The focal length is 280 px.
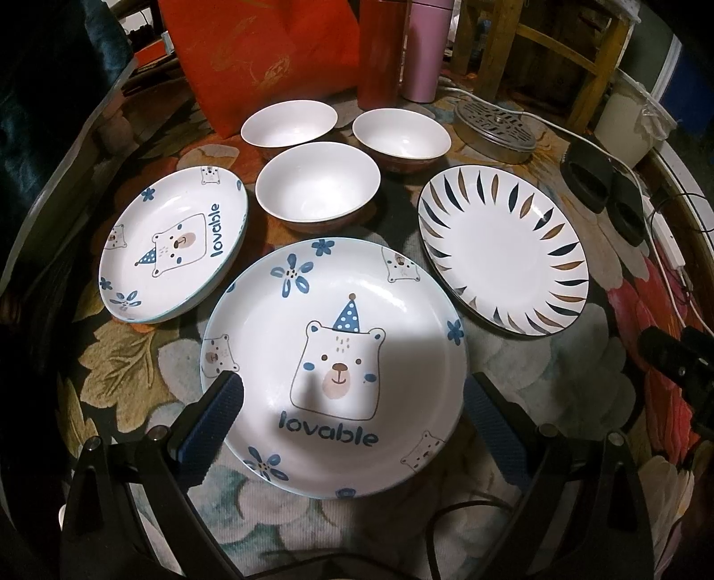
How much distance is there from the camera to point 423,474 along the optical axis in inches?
6.75

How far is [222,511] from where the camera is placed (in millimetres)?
150

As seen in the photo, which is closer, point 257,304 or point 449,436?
point 449,436

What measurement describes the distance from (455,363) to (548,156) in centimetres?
43.4

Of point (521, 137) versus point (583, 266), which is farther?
point (521, 137)

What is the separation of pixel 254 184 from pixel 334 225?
0.453 ft

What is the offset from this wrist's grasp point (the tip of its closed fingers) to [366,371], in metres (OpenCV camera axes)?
(0.008, 0.020, 0.066)

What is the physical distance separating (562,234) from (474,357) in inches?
7.39

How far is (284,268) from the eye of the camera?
8.36 inches

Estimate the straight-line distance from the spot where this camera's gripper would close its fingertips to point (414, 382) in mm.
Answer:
80

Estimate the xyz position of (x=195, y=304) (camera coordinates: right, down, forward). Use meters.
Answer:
(-0.131, 0.006, 0.197)

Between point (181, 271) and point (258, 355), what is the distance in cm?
12.1

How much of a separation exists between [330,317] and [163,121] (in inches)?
22.03

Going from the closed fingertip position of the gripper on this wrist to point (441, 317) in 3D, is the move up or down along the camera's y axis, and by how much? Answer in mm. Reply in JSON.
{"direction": "up", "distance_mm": 20}

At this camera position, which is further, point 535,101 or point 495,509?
point 535,101

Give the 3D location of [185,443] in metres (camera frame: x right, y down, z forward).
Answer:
(-0.050, 0.043, 0.061)

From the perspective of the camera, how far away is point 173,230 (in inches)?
9.66

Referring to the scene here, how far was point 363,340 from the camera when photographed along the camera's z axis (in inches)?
8.12

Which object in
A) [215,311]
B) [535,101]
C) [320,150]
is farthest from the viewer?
[535,101]

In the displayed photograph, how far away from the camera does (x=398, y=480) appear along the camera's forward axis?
0.460ft

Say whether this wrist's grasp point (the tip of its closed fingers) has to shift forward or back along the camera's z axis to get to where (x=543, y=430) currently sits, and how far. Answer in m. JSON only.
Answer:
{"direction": "back", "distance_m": 0.068}

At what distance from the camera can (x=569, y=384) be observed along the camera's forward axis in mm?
197

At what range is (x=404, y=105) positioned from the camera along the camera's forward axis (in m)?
0.374

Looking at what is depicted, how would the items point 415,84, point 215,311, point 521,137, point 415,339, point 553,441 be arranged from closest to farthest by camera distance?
point 553,441, point 215,311, point 415,339, point 521,137, point 415,84

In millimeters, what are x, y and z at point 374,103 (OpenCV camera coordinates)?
(28, -294, 342)

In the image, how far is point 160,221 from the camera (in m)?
0.249
